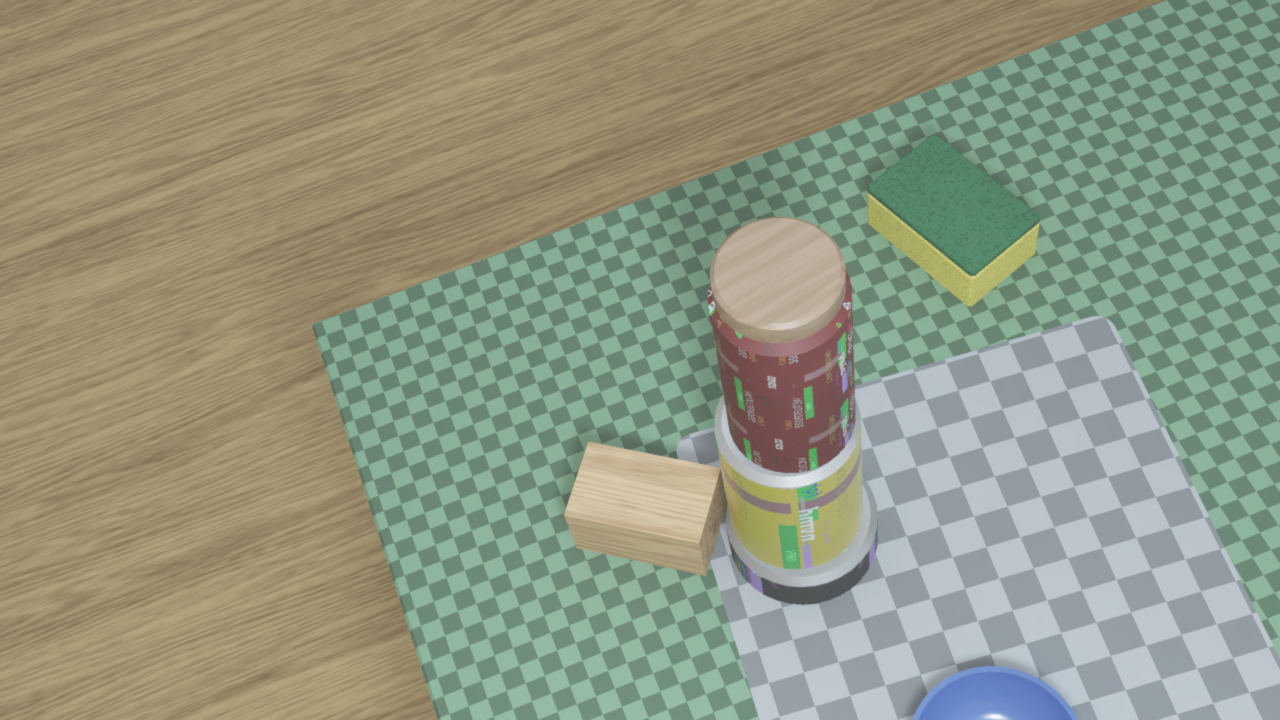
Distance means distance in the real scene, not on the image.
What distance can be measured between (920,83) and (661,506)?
1093mm

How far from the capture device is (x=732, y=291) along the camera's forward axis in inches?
28.49

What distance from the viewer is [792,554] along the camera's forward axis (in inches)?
35.42

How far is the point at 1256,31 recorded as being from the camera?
3.661 ft

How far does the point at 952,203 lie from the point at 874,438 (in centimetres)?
15.5

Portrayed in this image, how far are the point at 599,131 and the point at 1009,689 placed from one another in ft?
3.79

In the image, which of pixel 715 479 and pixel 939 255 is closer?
pixel 715 479

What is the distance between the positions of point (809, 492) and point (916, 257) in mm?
263

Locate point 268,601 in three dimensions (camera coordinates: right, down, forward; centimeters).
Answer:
(-37.2, 24.2, 168.1)

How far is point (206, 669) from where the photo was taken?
65.03 inches

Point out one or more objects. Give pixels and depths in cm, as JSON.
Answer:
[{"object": "sponge", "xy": [952, 219], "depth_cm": 102.1}, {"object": "block", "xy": [647, 508], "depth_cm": 94.1}]

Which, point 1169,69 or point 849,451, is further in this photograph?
point 1169,69

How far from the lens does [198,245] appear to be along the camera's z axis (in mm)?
1922

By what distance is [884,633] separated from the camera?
93.4cm

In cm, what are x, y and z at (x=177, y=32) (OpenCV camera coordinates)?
(-57.7, -40.9, 209.7)

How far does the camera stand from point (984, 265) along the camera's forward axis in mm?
1004

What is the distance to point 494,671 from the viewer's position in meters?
0.95

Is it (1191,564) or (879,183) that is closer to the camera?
(1191,564)
